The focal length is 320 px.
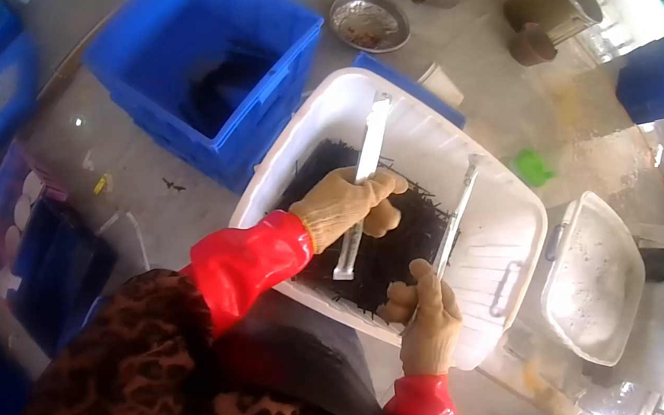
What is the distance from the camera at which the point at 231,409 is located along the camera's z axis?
178 mm

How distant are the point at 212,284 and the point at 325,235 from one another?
0.468 feet

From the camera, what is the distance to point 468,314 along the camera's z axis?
2.667ft

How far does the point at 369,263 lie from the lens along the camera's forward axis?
94.2 cm

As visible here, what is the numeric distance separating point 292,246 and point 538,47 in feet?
6.220

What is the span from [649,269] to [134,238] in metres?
2.377

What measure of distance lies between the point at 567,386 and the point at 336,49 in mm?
2235

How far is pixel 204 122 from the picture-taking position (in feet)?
2.875

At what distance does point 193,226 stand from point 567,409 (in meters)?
2.213

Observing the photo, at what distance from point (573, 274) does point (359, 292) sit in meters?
0.874

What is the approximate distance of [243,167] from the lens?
3.000 ft

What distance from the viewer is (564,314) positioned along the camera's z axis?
38.37 inches

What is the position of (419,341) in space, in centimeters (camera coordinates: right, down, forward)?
(10.7, 16.7, 37.0)

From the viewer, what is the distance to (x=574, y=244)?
3.342ft

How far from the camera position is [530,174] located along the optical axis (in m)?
1.265

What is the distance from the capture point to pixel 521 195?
754 millimetres

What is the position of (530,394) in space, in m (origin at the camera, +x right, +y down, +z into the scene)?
(1.019, 0.969, 1.245)

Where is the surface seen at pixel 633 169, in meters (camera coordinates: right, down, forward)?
(2.355, -0.423, 1.733)
